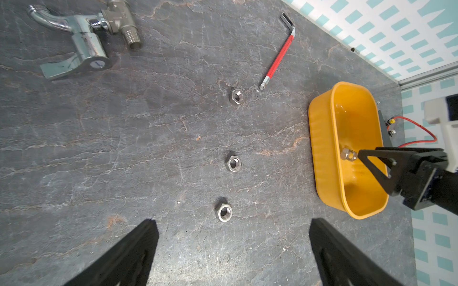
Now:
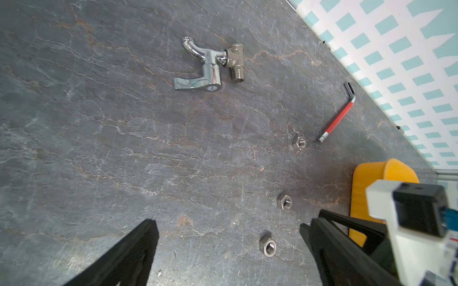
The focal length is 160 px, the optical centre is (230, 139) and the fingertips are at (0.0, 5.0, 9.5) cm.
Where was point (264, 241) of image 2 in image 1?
[218, 209]
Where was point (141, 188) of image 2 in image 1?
[43, 205]
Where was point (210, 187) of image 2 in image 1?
[138, 175]
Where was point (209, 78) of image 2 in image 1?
[85, 51]
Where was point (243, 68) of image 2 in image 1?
[136, 28]
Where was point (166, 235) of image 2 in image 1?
[96, 241]
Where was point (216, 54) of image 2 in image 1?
[85, 18]
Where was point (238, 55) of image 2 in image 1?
[119, 13]
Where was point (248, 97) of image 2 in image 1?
[158, 62]
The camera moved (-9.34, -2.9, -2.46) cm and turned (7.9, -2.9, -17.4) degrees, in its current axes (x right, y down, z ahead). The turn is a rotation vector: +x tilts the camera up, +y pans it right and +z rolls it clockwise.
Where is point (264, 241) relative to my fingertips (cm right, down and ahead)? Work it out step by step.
Same point in image 1: (218, 209)
Lens distortion: small
With the camera's turn undone = (218, 209) rotated by (-7.9, 2.9, 17.4) degrees = (200, 230)
Parallax in x = 200 - 264 = -64 px
Pixels from centre = 200 - 230 = -30 px
Depth = (focal length * move right - pixels from centre * move ahead) / parallax = (160 * (-9.34) - (-30) * (-2.46)) / (-64) = (-1494.4 - 73.8) / (-64) = -1568.2 / (-64) = 24.5 cm
Right of the camera ~ 5.2 cm
Down from the camera ~ 14.8 cm
From the fingertips = (right, down, depth) - fingertips = (5.2, 14.8, 24.5) - (0.0, 5.0, 9.5) = (5.2, 9.8, 15.0) cm
If I closed now, would that point be between the fingertips? no
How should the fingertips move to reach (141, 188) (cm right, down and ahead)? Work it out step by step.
Same point in image 1: (43, 205)
Lens distortion: small
With the camera's turn undone = (43, 205) rotated by (-7.9, 2.9, 17.4) degrees = (40, 169)
Parallax in x = 40 - 141 = -101 px
Pixels from centre = 40 - 230 = -190 px
Depth = (focal length * move right - pixels from centre * move ahead) / parallax = (160 * (-9.34) - (-190) * (-2.46)) / (-101) = (-1494.4 - 467.4) / (-101) = -1961.8 / (-101) = 19.4 cm
Right of the camera ~ -10.8 cm
Down from the camera ~ 5.6 cm
From the fingertips = (right, down, depth) - fingertips = (-10.8, 5.6, 19.4) - (0.0, 5.0, 9.5) = (-10.8, 0.6, 9.9) cm
If I closed now, would that point be between the fingertips? no
